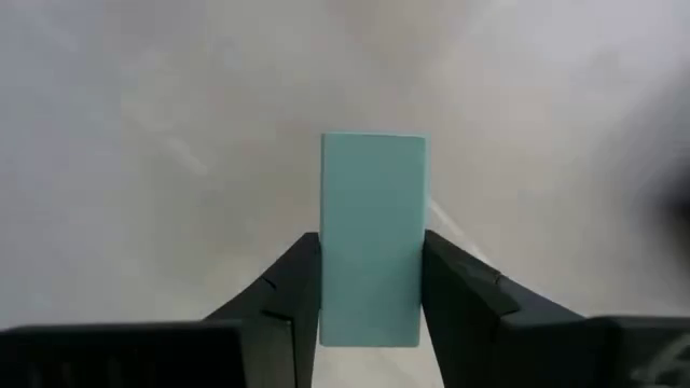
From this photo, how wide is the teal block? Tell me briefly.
The teal block is approximately 2.7 centimetres in width.

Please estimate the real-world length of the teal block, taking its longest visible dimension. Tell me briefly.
The true length of the teal block, not its pixel size, is 5.7 centimetres.

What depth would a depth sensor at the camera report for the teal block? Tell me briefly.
The distance from the camera to the teal block is 9.3 centimetres.

